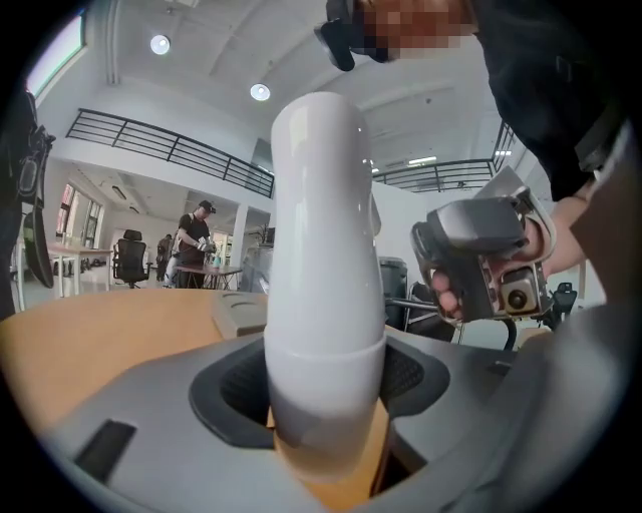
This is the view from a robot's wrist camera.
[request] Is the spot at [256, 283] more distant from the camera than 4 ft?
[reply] Yep.
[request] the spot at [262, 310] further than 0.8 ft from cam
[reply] Yep.
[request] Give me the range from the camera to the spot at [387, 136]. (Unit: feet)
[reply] 19.3 ft.
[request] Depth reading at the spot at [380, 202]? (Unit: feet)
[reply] 10.1 ft.
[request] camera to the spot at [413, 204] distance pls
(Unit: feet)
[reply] 8.7 ft.
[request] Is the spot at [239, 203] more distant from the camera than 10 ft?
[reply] Yep.
